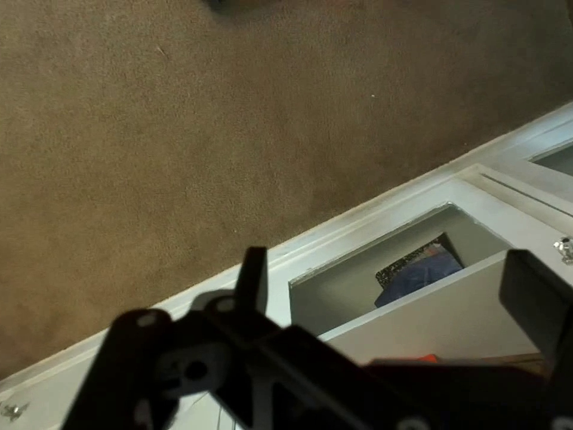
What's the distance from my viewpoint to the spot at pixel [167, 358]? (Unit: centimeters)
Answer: around 11 cm
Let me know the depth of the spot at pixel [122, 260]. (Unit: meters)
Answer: around 1.09 m
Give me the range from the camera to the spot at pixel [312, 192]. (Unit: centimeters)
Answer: around 106 cm
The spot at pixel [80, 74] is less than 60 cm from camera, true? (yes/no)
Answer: no
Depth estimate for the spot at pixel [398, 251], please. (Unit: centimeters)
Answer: around 99 cm
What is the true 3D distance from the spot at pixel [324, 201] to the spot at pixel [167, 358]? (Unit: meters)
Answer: around 0.97 m
